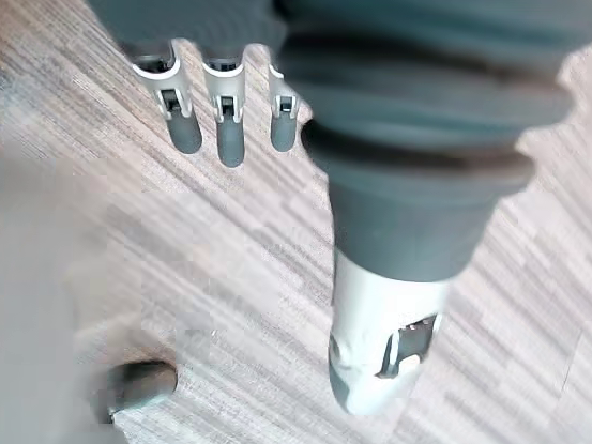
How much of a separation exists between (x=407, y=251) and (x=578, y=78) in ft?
4.844

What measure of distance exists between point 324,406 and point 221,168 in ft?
1.684

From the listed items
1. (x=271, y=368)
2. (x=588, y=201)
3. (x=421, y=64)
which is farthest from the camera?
(x=588, y=201)

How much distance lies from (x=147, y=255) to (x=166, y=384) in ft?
0.716

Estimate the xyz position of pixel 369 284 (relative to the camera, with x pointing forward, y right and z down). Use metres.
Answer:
(0.068, 0.015, 0.013)

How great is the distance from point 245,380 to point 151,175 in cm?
40.7

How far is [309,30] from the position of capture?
2.00 inches

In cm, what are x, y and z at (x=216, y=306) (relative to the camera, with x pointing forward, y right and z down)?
(58.4, -14.5, 15.3)

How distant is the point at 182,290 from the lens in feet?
1.847

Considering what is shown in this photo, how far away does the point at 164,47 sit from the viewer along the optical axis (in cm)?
9.7

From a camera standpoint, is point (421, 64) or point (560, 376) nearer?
point (421, 64)

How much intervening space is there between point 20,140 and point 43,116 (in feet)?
0.166

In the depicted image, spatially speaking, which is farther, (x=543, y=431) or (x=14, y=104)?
(x=543, y=431)

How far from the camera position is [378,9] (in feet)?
0.140

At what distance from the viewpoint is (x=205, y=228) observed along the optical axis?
1.917 feet

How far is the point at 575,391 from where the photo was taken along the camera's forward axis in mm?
947

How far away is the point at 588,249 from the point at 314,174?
955mm

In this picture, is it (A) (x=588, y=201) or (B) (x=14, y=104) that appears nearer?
(B) (x=14, y=104)

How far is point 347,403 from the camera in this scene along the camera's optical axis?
11.8 cm

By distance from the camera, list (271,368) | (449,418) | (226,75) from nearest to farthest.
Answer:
(226,75), (271,368), (449,418)

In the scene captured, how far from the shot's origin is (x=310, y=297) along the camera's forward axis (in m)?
0.656

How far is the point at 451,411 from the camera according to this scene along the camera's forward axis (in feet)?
2.545

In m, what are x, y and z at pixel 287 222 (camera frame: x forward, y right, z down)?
(0.649, -0.018, -0.001)
